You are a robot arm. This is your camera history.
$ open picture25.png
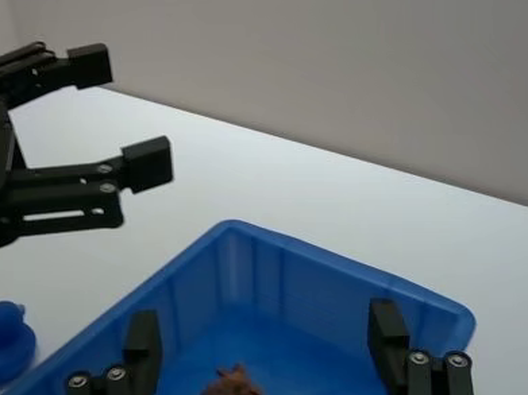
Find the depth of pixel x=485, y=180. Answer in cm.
54.0
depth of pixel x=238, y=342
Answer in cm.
37.2
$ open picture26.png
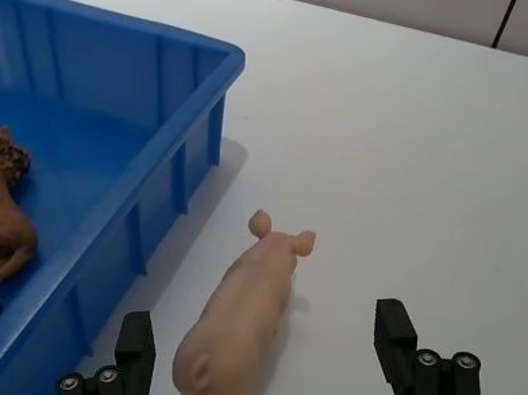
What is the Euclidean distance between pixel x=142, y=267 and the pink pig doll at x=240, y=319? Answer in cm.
7.9
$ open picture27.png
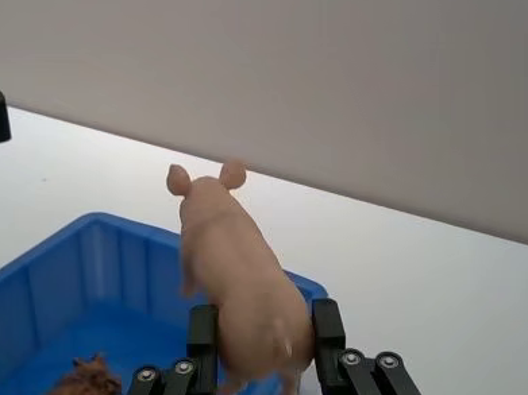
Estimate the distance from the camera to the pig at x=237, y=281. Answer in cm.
16.1
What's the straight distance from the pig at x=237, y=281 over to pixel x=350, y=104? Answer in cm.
40.7
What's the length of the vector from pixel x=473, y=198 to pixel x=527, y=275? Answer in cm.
9.4
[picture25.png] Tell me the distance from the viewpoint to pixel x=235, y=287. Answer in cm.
39.7
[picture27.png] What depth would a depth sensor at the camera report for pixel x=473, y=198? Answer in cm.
52.8
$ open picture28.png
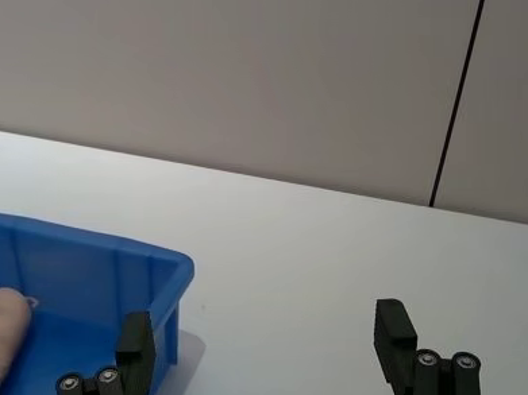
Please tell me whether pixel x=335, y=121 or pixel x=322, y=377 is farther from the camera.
pixel x=335, y=121
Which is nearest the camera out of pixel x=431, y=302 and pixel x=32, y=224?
pixel x=32, y=224
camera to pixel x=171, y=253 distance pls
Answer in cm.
32.7
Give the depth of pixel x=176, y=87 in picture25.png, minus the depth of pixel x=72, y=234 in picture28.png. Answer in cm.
37.3
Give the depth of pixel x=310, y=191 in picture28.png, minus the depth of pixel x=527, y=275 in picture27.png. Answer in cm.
8.5
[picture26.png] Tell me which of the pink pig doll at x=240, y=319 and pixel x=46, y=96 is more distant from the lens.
pixel x=46, y=96
